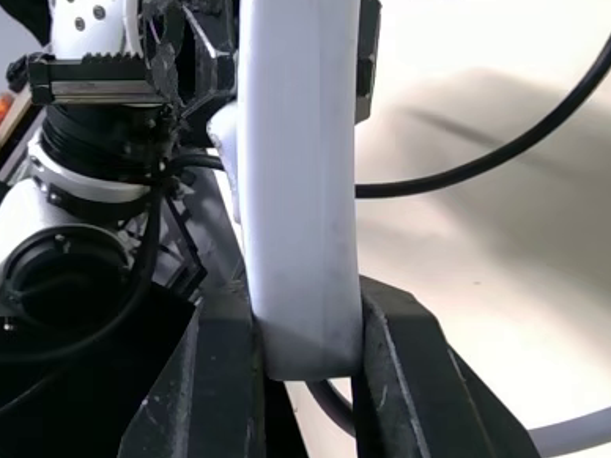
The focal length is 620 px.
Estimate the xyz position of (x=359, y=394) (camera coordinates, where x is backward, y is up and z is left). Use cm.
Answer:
(-8.1, -2.1, -0.7)

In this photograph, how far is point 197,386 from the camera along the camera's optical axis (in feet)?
0.214

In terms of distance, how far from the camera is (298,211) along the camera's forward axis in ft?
0.258

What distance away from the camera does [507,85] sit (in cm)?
29.0

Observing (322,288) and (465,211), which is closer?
(322,288)

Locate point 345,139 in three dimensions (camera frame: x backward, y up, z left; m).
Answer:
(-0.079, 0.011, -0.005)

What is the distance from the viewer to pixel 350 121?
79mm

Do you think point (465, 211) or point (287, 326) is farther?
point (465, 211)

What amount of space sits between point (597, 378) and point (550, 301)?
32mm

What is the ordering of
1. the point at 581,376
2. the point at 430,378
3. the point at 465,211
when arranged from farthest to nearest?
the point at 465,211 → the point at 581,376 → the point at 430,378

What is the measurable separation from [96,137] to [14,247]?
0.237 feet

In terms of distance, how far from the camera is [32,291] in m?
0.296

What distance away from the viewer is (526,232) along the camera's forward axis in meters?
0.243

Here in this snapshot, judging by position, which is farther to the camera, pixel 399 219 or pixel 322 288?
pixel 399 219

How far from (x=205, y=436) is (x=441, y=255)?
216mm

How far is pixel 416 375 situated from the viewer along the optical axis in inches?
2.70

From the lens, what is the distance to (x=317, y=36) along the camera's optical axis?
0.252 ft

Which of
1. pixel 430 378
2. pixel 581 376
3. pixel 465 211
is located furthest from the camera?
pixel 465 211

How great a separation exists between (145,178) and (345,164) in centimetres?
22.9

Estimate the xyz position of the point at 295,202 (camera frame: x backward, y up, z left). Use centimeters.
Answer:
(-7.8, 0.3, 0.1)

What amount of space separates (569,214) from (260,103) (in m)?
0.187

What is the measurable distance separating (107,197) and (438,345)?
9.67 inches

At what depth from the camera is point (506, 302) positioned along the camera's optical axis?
235mm
